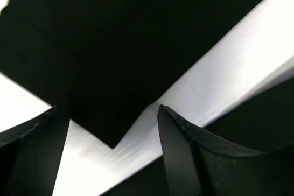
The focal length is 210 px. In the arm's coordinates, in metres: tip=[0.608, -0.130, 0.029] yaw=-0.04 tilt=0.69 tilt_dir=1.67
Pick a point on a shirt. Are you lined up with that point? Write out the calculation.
Shirt: at (111, 41)
Going straight down, the gripper lands at: (114, 106)
Offset right in the picture: about -0.001 m
Offset up in the picture: about 0.047 m
Picture right, in the arm's axes = (cos(yaw), sin(yaw)) = (cos(-0.04), sin(-0.04)) = (0.999, -0.040)
Picture up, in the arm's axes = (-sin(yaw), cos(yaw)) = (0.040, 0.999)
Move = offset right * picture right + offset up * picture up = -0.001 * (0.999, -0.040) + 0.047 * (0.040, 0.999) = (0.001, 0.047) m
Target = tip + move = (0.608, -0.130) + (0.001, 0.047) = (0.609, -0.083) m
Length of the move = sqrt(0.001^2 + 0.047^2) = 0.047 m
Lined up (within 0.02 m)? 0.047 >= 0.02, so no
